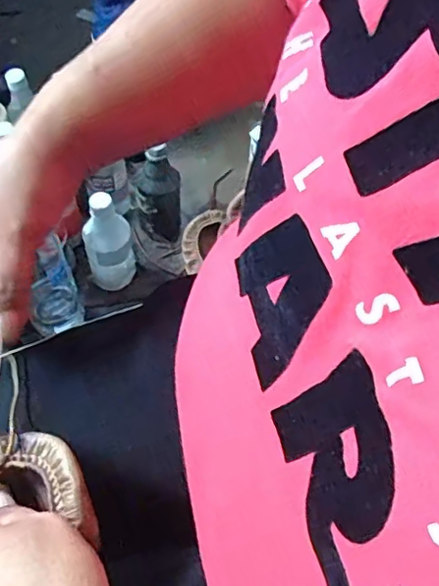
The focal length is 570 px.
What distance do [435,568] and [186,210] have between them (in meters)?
0.90

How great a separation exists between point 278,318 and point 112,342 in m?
0.17

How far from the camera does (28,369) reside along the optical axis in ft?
1.06

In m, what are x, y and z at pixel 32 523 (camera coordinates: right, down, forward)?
(-0.080, 0.098, 0.236)

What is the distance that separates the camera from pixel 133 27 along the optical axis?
12.62 inches

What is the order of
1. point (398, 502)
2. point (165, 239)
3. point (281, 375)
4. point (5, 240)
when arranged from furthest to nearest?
point (165, 239) → point (5, 240) → point (281, 375) → point (398, 502)

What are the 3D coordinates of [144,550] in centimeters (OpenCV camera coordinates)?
(-4.1, 14.1, 30.6)

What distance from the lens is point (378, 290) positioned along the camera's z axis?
169mm

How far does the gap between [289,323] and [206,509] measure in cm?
10.3

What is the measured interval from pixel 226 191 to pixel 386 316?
2.887 ft

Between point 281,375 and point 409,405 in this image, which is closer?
point 409,405

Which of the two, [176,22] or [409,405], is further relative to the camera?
[176,22]

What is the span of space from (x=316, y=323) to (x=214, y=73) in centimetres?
20.4

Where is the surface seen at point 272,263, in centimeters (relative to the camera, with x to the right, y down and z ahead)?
(1.9, -1.0, 20.7)

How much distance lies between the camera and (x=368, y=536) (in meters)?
0.15

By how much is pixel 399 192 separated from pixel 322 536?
0.10 metres

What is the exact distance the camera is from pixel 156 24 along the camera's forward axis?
1.054ft

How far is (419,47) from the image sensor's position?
0.563ft

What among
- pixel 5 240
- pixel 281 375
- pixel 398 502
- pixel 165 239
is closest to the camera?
pixel 398 502

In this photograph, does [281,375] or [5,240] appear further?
[5,240]

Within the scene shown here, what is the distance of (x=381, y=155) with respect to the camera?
0.17 m

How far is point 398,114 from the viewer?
17.1 centimetres

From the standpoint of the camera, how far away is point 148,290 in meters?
0.89
